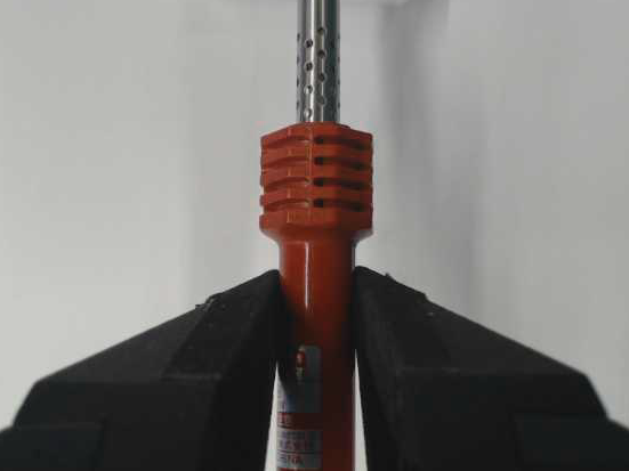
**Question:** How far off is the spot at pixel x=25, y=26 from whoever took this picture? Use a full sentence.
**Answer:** The depth of the spot at pixel x=25, y=26 is 208 millimetres.

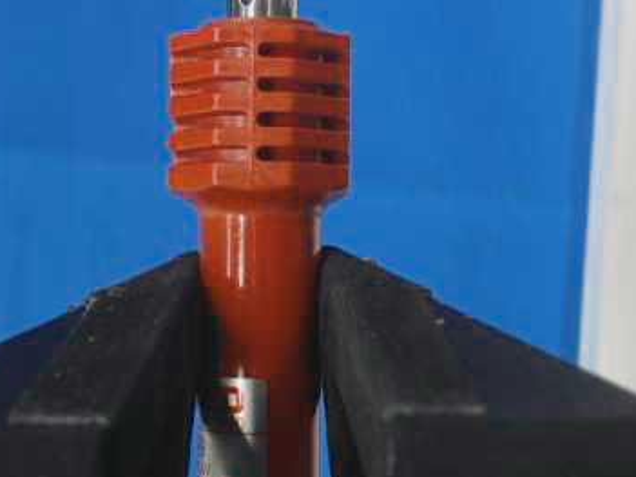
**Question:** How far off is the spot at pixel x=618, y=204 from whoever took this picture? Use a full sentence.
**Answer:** The depth of the spot at pixel x=618, y=204 is 356 millimetres.

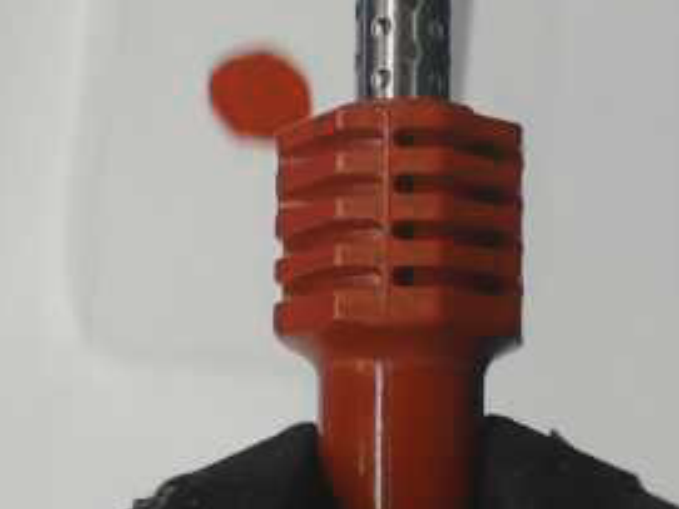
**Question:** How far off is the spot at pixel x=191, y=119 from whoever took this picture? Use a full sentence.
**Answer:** The depth of the spot at pixel x=191, y=119 is 314 millimetres.

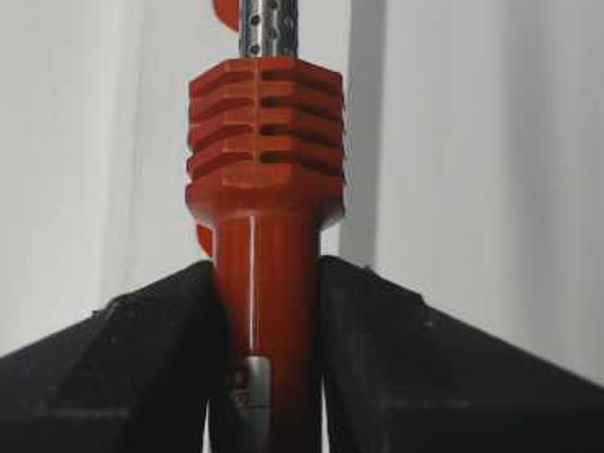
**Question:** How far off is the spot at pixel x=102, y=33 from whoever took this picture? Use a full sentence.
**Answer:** The depth of the spot at pixel x=102, y=33 is 293 millimetres.

